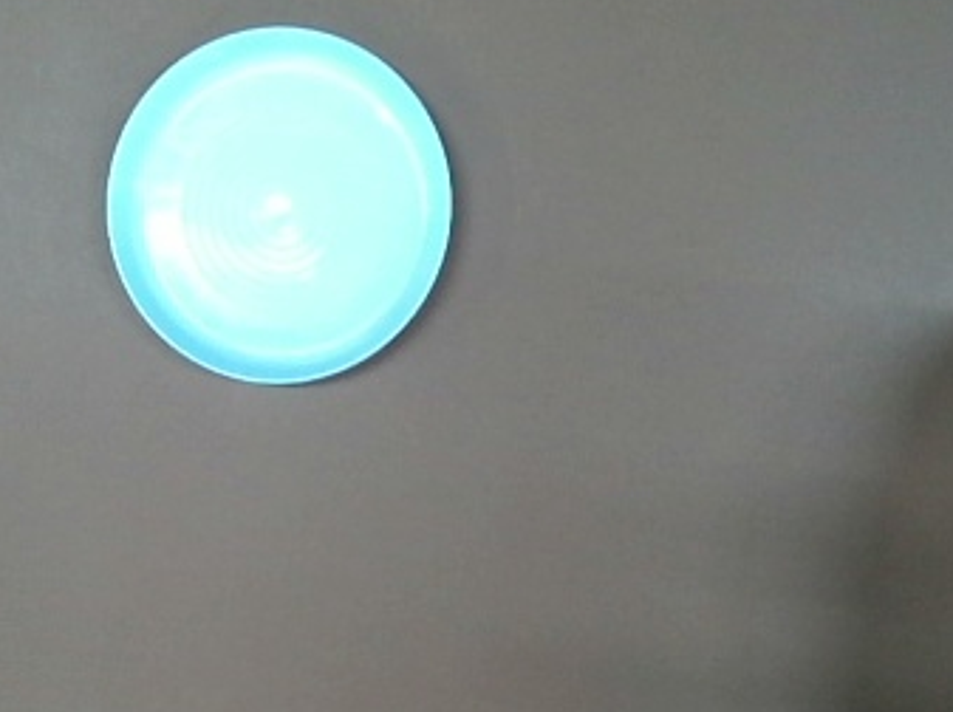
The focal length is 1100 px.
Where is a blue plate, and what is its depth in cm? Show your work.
Position in the image: (275, 199)
Edges: (279, 29), (279, 382)
Apparent span = 382 − 29 = 353 px
Physical span ≈ 18.5 cm
Depth = focal length × physical span / apparent span = 1100 × 18.5 / 353 = 57.6 cm
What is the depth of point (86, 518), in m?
0.633
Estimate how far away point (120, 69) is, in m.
0.598
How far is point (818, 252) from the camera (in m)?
0.576
